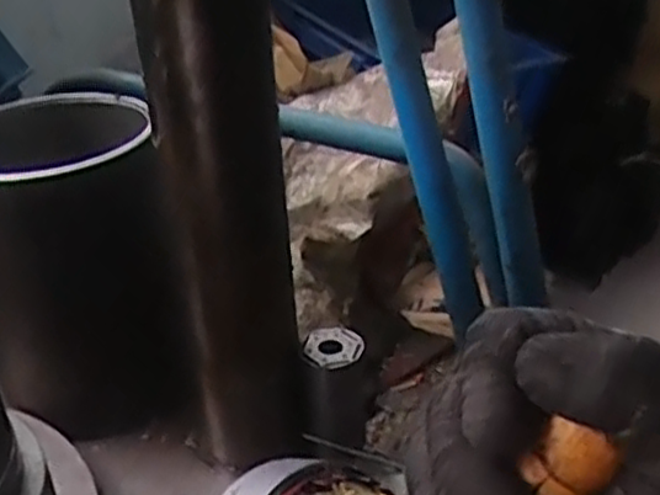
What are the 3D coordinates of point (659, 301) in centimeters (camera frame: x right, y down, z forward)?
(58.4, 9.5, 151.8)

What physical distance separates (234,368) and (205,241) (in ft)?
0.266

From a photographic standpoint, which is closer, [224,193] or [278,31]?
[224,193]

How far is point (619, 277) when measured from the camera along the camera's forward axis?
157.1 centimetres

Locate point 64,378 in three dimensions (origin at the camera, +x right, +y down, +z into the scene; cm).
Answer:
(-17.3, 8.6, 55.3)

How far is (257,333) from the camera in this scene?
0.468 metres

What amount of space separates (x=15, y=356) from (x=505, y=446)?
0.383m

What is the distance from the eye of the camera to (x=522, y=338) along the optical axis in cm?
25.7

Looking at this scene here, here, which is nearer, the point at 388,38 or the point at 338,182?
the point at 388,38

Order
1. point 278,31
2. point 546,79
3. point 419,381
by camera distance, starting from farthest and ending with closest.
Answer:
1. point 546,79
2. point 278,31
3. point 419,381

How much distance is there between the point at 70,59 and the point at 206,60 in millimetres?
630

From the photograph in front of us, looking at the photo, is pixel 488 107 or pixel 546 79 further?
pixel 546 79

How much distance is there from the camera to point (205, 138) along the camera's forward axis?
40.9 centimetres

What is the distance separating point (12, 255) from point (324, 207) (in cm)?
28.5

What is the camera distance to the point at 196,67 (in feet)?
1.272

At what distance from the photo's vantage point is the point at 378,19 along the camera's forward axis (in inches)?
20.84

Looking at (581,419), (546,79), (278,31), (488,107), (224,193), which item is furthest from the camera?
(546,79)

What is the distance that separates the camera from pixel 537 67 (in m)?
1.269

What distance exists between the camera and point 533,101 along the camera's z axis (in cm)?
137.8

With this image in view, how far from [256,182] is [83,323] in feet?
0.596

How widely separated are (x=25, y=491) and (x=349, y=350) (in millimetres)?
192

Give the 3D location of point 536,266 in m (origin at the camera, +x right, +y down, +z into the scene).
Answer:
(0.135, 0.012, 0.559)

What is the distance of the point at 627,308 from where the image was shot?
153.7 cm
